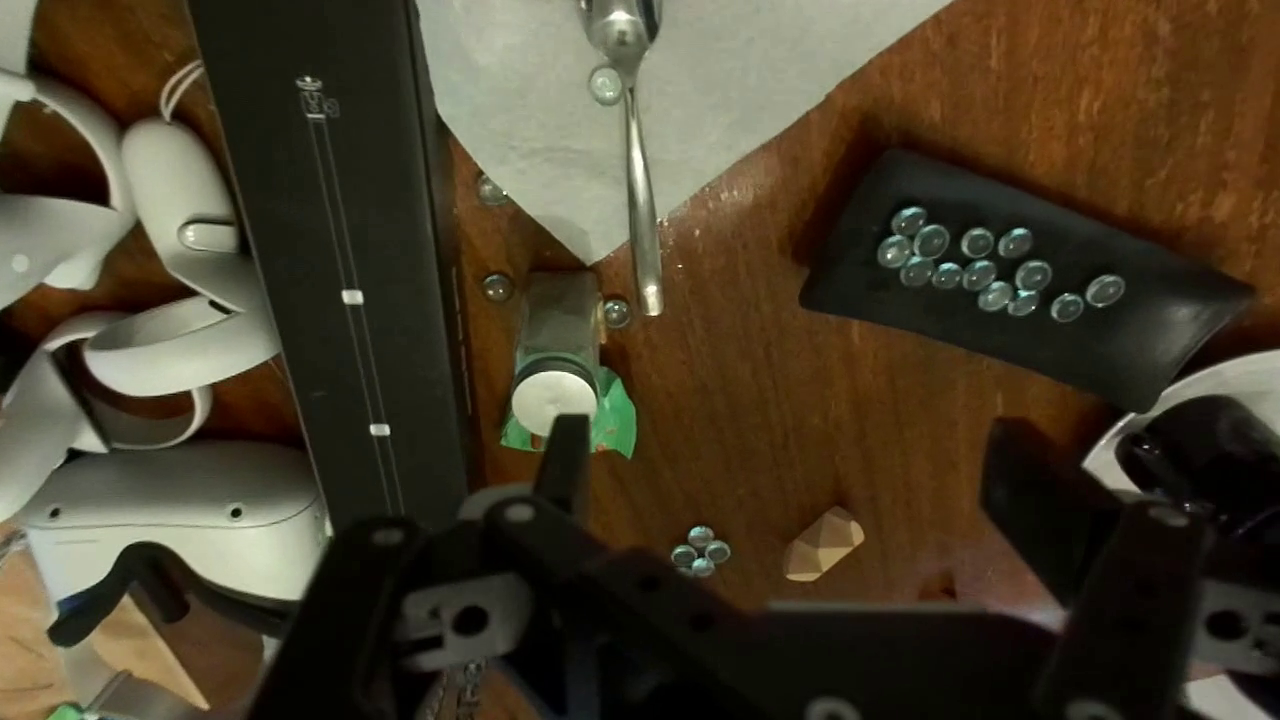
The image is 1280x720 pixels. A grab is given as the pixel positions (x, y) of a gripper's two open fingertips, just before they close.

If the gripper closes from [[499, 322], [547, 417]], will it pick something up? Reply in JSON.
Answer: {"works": true}

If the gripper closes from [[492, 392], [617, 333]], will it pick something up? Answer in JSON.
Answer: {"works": true}

